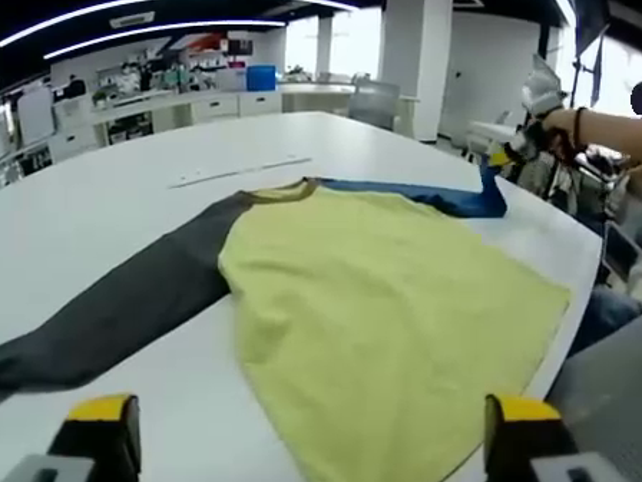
camera-nearest of pixel 122,63 and the shirt seen at 390,316: the shirt seen at 390,316
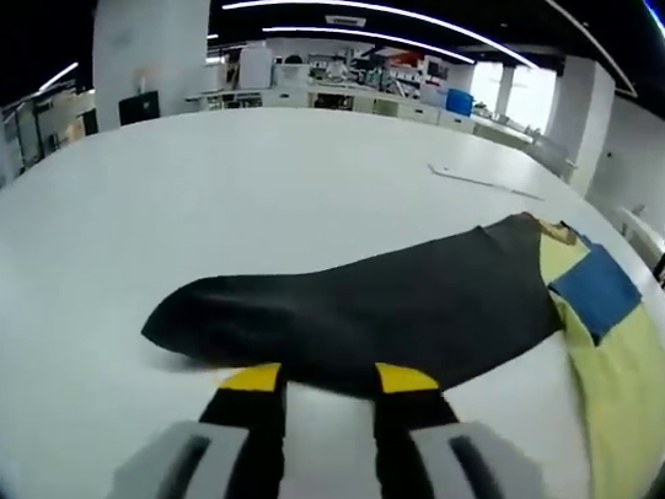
camera-nearest of the dark sleeve seen at 353,314 and pixel 128,102: the dark sleeve seen at 353,314
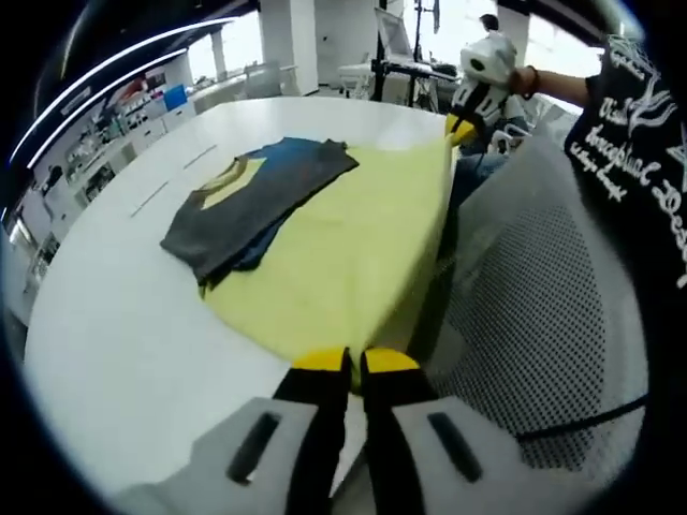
camera-nearest of pixel 217,377 and pixel 223,83: pixel 217,377
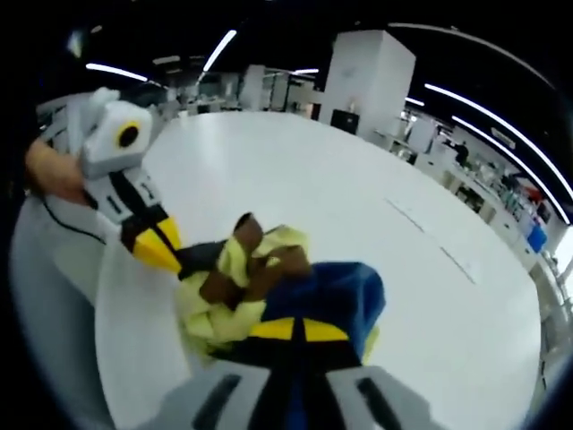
camera-nearest of the garment seen at 269,287 and pixel 256,199: the garment seen at 269,287
